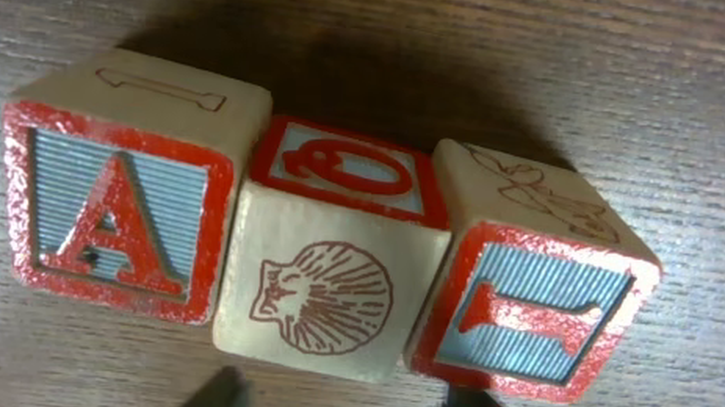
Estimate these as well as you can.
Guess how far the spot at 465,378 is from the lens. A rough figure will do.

3 in.

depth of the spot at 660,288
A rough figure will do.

4 in.

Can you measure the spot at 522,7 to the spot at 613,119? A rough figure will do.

1 in.

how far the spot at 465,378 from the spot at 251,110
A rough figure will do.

2 in.

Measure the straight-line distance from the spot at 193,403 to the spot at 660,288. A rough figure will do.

4 in.

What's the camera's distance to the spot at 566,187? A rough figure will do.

3 in.

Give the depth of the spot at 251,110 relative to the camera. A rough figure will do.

3 in.

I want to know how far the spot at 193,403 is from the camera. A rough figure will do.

3 in.

